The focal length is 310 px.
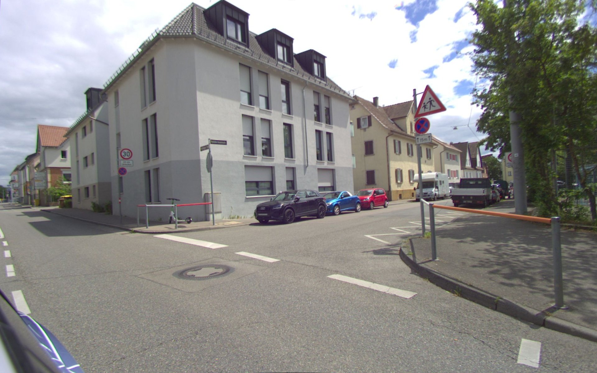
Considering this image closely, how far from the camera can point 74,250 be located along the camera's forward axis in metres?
9.10

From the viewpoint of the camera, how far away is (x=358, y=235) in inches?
370

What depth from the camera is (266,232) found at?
11111 millimetres

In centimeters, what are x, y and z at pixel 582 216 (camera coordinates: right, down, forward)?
(775, 81, 834)

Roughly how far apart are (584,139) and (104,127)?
3119 centimetres

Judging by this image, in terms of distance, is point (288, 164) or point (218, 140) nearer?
point (218, 140)

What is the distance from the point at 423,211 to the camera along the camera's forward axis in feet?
57.9

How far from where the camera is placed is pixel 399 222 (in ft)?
40.8

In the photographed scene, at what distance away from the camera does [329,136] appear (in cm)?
2488

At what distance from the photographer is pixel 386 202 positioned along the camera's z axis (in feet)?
75.4

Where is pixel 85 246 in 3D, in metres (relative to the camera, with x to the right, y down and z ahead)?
(-6.49, 1.86, 9.64)

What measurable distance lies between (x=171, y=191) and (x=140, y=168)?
4.32 m

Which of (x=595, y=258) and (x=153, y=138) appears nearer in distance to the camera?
(x=595, y=258)

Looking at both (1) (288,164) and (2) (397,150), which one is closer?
(1) (288,164)

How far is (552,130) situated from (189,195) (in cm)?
1383

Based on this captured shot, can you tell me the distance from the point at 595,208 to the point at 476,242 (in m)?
4.30

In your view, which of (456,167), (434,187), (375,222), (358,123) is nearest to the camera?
(375,222)

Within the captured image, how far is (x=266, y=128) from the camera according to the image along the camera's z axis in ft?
63.1

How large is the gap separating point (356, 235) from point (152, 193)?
12.0 m

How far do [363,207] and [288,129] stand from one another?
722 centimetres

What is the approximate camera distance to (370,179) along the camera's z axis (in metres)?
34.7

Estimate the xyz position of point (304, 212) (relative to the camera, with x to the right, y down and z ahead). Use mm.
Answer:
(496, 1254, 14677)

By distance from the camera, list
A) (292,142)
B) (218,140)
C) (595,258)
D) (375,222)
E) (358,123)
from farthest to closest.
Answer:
(358,123) → (292,142) → (218,140) → (375,222) → (595,258)
